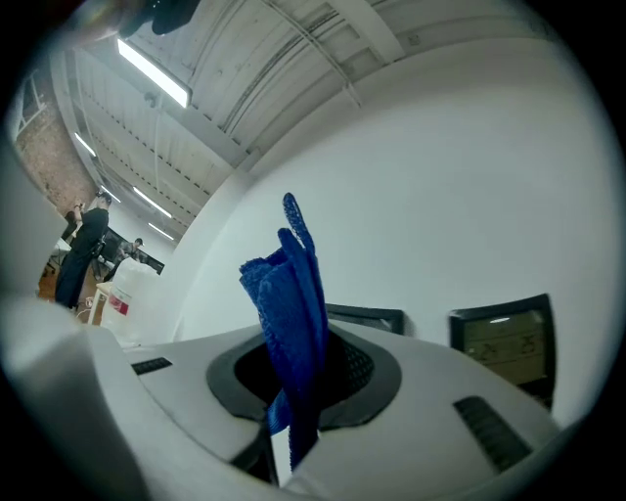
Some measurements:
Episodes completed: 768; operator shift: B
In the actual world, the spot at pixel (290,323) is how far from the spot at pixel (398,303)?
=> 10.1 cm.
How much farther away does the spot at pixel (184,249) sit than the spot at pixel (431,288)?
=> 91.1 cm.
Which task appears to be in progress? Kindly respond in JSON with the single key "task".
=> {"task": "handling a blue cloth"}
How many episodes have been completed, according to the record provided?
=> According to the record, 768 episodes have been completed.
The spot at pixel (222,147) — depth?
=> 143.9 cm.
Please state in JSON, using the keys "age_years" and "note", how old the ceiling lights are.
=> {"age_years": null, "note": "The age of the ceiling lights cannot be determined from the photo."}
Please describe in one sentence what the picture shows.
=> A fisheye view shows a bunched blue cloth upright in front of a pale surface with dark vents, with a white wall, ceiling lights and people in the background.
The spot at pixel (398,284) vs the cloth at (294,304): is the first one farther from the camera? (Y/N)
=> Y.
